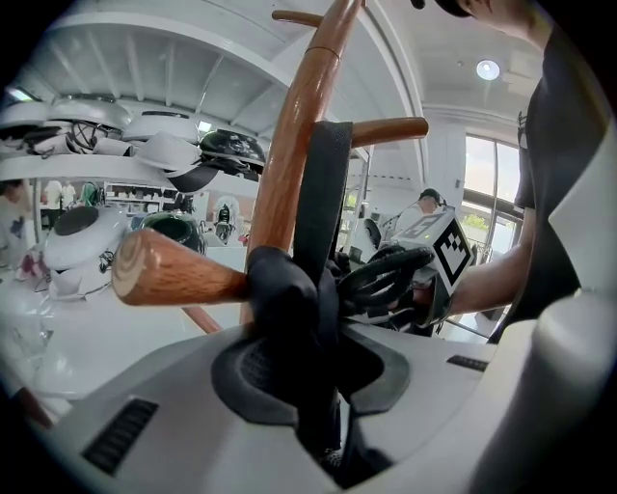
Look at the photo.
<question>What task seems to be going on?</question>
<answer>Handling a black strap on a wooden rack</answer>
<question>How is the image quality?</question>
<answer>It's bright but a little soft, with strong fisheye distortion and dark corners.</answer>
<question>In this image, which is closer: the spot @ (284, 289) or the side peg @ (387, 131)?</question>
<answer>The spot @ (284, 289)</answer>
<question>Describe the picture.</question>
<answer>A wide-angle view shows a gripper at a wooden rack with pegs and a black strap, in a bright white room with shelves of headgear-like items and a few people.</answer>
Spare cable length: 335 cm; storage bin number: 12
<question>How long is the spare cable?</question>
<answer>335 cm</answer>
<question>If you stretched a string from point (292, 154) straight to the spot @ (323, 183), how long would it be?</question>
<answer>About 1.8 inches</answer>
